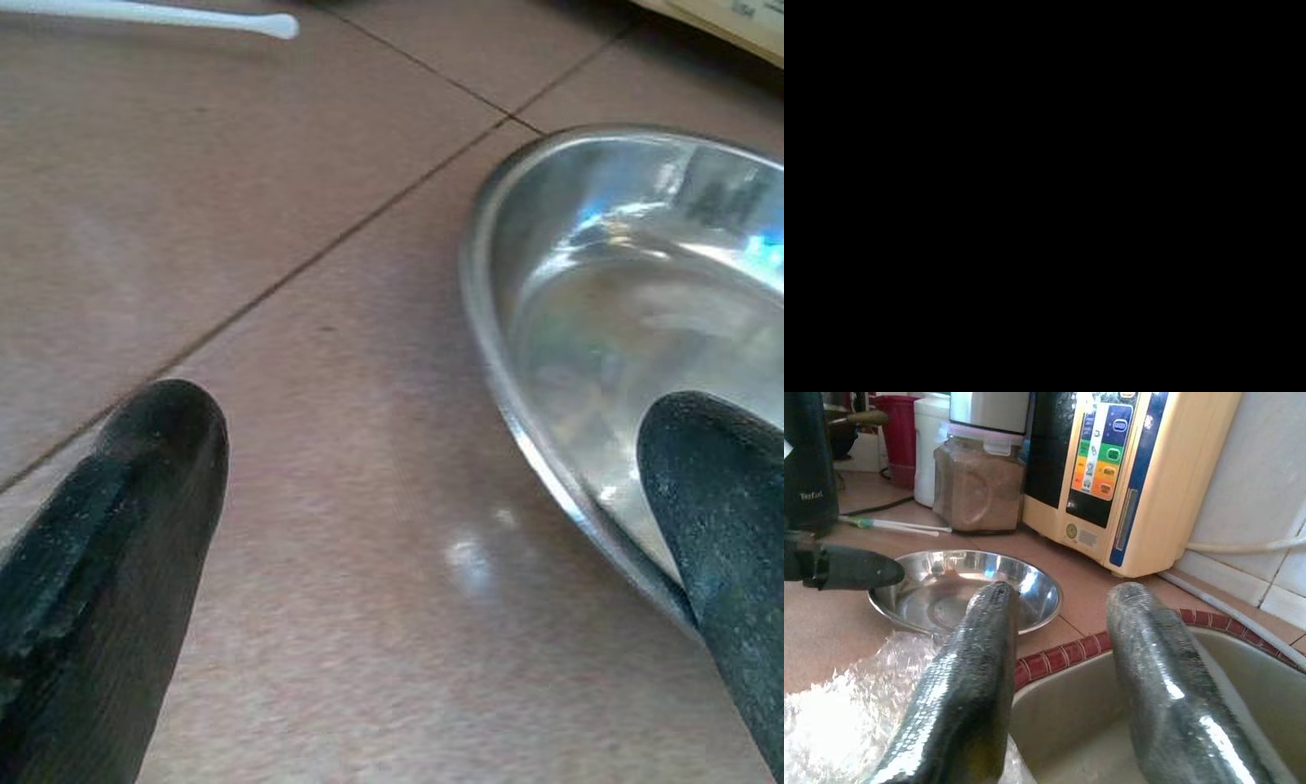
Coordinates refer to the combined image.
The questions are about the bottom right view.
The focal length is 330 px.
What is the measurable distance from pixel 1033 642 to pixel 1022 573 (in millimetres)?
78

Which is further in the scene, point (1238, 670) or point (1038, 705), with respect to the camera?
point (1238, 670)

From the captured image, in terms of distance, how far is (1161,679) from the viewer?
6.0 cm

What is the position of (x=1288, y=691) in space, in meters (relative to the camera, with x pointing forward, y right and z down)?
(0.318, 0.243, 0.108)

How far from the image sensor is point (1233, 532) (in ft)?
1.394

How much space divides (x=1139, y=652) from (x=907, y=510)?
0.545 meters

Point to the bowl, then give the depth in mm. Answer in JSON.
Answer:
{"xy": [962, 597], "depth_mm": 304}

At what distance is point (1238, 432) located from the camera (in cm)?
40.9

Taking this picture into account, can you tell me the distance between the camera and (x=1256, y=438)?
15.60 inches

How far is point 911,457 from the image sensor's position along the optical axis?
2.013 ft

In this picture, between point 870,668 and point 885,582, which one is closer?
point 870,668

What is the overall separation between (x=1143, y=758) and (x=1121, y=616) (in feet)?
0.104

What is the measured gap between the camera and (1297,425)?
365mm

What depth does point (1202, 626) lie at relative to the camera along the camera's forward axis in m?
0.365

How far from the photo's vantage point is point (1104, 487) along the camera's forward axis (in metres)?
0.373

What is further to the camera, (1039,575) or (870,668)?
(1039,575)

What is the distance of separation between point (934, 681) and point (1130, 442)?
1.128 ft

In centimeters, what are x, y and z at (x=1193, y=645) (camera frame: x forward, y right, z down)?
(6.6, 3.1, 1.3)
